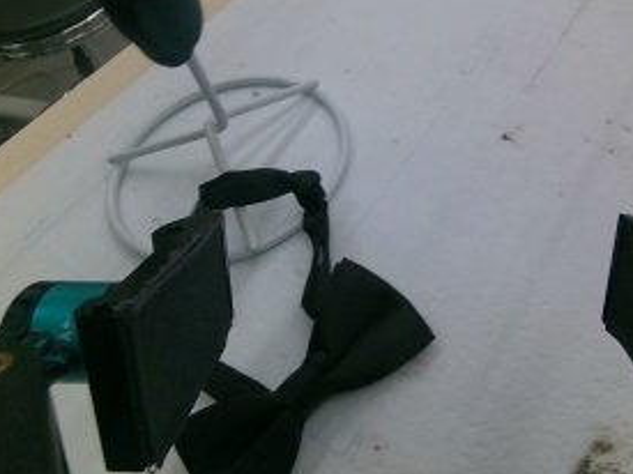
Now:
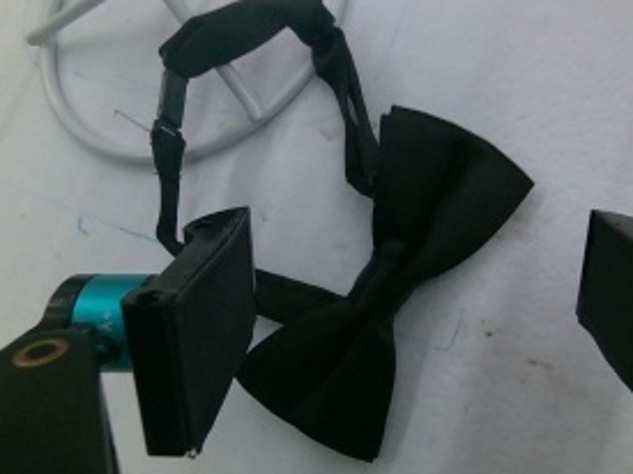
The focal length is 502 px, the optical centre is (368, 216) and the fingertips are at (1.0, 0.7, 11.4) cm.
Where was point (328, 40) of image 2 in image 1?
[315, 207]
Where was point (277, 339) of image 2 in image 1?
[212, 411]
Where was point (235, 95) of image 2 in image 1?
[242, 230]
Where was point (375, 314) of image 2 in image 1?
[292, 406]
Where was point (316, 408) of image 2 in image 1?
out of view
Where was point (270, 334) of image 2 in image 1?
[208, 406]
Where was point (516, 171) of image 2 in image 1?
[422, 324]
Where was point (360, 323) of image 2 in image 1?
[278, 411]
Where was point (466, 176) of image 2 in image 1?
[386, 318]
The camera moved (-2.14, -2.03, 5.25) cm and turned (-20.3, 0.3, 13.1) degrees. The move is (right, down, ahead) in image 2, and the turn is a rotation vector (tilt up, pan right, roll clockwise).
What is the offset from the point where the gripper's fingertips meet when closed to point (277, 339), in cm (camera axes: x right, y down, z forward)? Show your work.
Same point in image 1: (212, 411)
Lens distortion: small
With the camera's turn undone = (212, 411) rotated by (20.3, -0.3, -13.1) degrees = (247, 253)
Shift in y = 253 - 339 = -86 px
Pixels from centre = 253 - 216 = 37 px
Depth = (focal length * move down - pixels from centre * move ahead) / shift = (502 * (-2.03) - 37 * 5.25) / (-86) = (-1019.06 - 194.25) / (-86) = -1213.31 / (-86) = 14.1 cm
Right of the camera = (x - centre x) * depth / focal length = (277 - 368) * 14.1 / 502 = -2.6 cm
Down from the camera = (y - centre y) * depth / focal length = (339 - 216) * 14.1 / 502 = 3.5 cm
From the fingertips = (right, down, depth) - fingertips = (-2.6, 3.5, 14.1) - (1.0, 0.7, 11.4) = (-3.6, 2.8, 2.7) cm
Is that point where the fingertips would close? no
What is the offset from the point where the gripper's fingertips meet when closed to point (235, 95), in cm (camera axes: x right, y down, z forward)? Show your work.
Same point in image 1: (242, 230)
Lens distortion: small, but the shift is too small to rely on once the turn is undone
Depth by eye: about 17.7 cm
Right of the camera = (x - centre x) * depth / focal length = (235 - 368) * 17.7 / 502 = -4.7 cm
Down from the camera = (y - centre y) * depth / focal length = (95 - 216) * 17.7 / 502 = -4.3 cm
From the fingertips = (right, down, depth) - fingertips = (-4.7, -4.3, 17.7) - (1.0, 0.7, 11.4) = (-5.7, -5.0, 6.3) cm
Is that point where the fingertips would close? no
